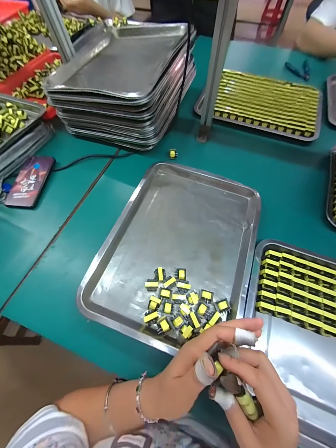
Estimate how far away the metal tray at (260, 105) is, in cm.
59.4
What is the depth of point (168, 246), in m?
0.35
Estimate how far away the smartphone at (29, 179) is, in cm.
44.1
